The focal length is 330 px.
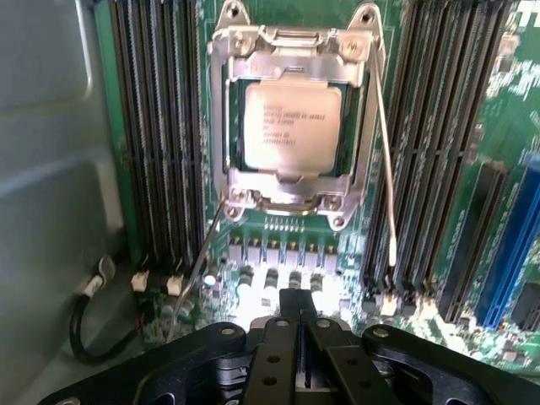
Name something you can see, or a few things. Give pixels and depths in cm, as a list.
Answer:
- cpu [290,126]: 15.1 cm

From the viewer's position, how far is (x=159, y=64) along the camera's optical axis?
0.15 m

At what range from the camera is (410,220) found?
0.551 ft

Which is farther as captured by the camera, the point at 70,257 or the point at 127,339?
the point at 127,339

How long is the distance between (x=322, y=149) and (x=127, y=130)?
9.7 centimetres

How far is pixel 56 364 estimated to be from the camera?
14.8cm

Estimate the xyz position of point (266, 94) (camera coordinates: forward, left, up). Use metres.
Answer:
(0.146, 0.001, 0.050)

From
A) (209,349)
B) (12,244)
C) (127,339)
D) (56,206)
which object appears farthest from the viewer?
(127,339)

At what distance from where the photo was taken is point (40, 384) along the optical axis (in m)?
0.14

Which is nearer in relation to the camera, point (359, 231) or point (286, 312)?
point (286, 312)

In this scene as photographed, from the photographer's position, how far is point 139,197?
0.597 ft

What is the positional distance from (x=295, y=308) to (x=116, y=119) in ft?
0.41

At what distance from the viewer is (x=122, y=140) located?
0.557 feet

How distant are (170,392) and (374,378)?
51 millimetres

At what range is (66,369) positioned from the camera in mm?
153

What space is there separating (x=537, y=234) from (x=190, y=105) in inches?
7.33

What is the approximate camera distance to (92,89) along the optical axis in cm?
15.5

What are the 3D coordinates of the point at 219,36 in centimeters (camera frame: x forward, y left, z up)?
(14.3, 2.1, 7.3)
